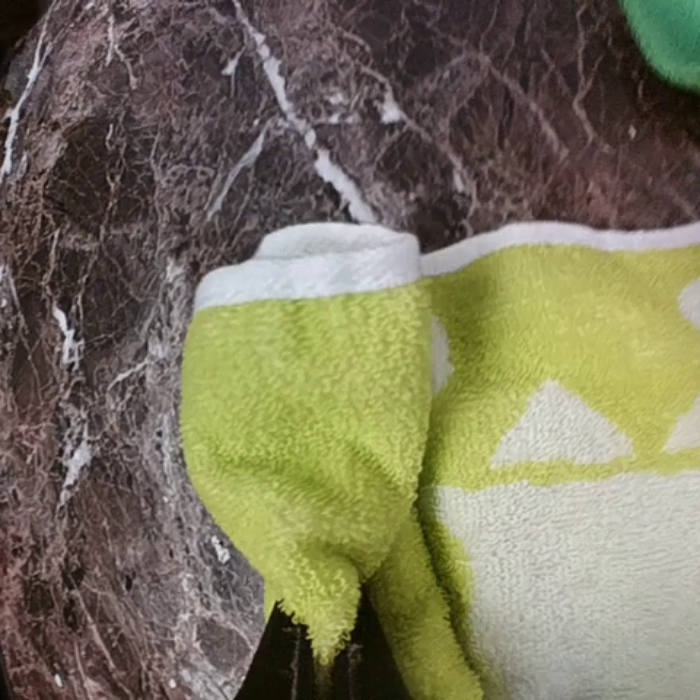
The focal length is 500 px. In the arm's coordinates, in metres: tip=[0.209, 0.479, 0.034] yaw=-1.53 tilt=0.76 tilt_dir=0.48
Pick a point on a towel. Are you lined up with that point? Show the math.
Towel: at (524, 430)
Where the gripper would land if lowered straight down: (354, 583)
Offset right in the picture ≈ 0.040 m
Offset up in the picture ≈ 0.034 m
Picture right, in the arm's axes = (cos(yaw), sin(yaw)) = (cos(-1.53), sin(-1.53)) = (0.041, -0.999)
Picture up, in the arm's axes = (-sin(yaw), cos(yaw)) = (0.999, 0.041)
Move = offset right × picture right + offset up × picture up = 0.040 × (0.041, -0.999) + 0.034 × (0.999, 0.041) = (0.036, -0.039) m
New position = tip + move = (0.209, 0.479) + (0.036, -0.039) = (0.245, 0.440) m
Distance to move = √(0.036² + (-0.039)²) = 0.053 m
Lined up (within 0.02 m)? 0.053 ≥ 0.02, so no
